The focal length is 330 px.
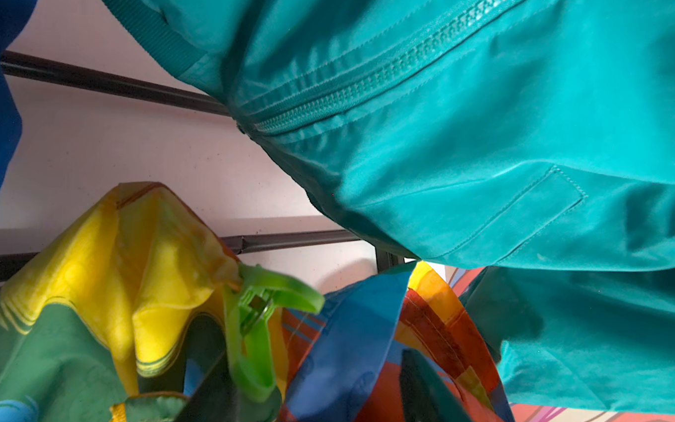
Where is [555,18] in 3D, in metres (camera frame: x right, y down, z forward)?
(0.077, -0.064, 0.118)

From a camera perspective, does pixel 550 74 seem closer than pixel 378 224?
Yes

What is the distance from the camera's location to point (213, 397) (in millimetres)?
78

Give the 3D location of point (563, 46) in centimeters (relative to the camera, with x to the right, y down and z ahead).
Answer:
(8.2, -5.7, 12.2)

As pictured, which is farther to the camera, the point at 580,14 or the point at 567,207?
the point at 567,207

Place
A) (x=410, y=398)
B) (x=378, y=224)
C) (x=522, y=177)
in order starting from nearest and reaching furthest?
1. (x=410, y=398)
2. (x=522, y=177)
3. (x=378, y=224)

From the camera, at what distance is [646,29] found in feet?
0.383

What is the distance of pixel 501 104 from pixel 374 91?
0.052m

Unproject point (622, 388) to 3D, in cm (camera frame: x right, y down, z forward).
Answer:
(16.8, 9.7, 21.7)

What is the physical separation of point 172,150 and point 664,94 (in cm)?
39.5

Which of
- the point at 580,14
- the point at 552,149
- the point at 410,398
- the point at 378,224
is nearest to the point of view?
the point at 410,398

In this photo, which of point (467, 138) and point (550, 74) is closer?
point (550, 74)

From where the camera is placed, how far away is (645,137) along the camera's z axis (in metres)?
0.138

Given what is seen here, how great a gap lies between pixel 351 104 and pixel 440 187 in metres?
0.060

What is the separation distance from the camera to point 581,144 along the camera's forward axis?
141 millimetres

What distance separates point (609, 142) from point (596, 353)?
0.139 meters

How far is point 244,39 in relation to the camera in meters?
0.153

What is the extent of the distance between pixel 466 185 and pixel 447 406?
12.2cm

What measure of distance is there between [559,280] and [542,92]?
149 millimetres

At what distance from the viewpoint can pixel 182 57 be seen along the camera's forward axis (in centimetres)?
17.7

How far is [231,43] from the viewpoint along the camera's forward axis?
0.524ft

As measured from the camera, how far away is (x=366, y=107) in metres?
0.147

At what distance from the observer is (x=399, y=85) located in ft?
0.449
